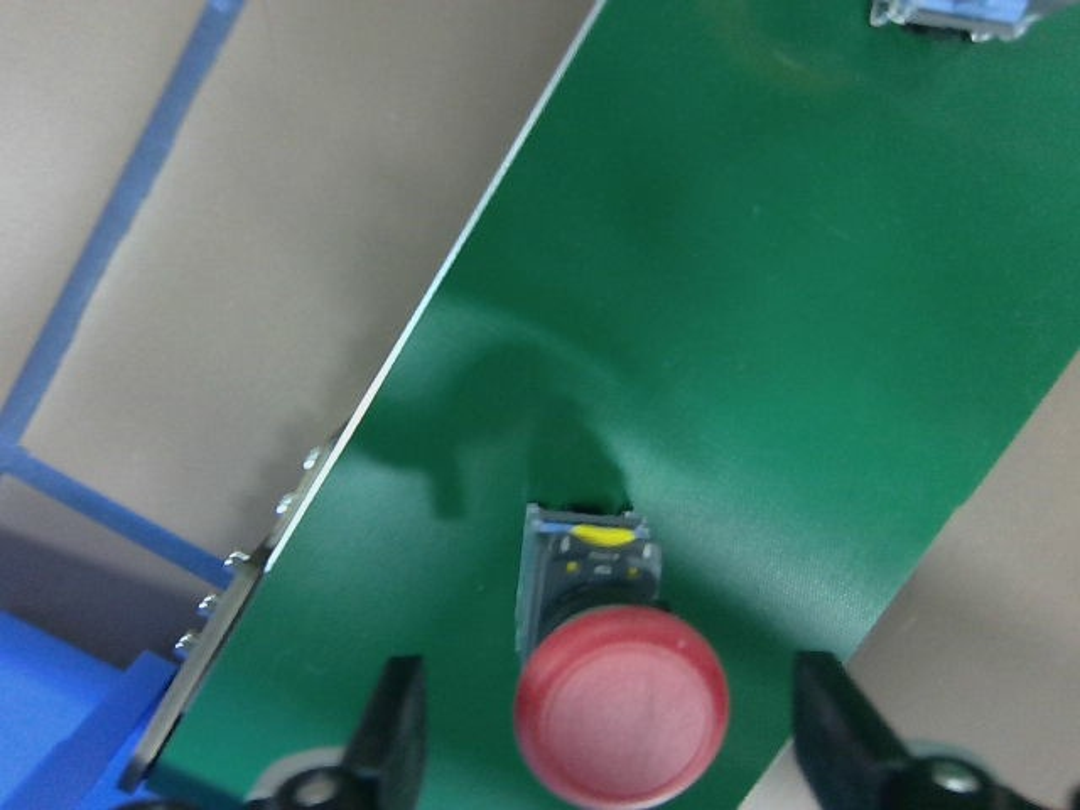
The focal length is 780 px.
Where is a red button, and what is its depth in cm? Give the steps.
Pixel: (620, 707)
Edge pixels: (515, 707), (728, 707)
Span in the image = 728 - 515 = 213 px
True span ≈ 4.0 cm
Distance from the camera = focal length × true span / span in the image = 780 × 4.0 / 213 = 14.6 cm
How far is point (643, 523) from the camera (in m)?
0.198
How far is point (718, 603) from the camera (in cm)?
20.8
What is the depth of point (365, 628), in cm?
20.6
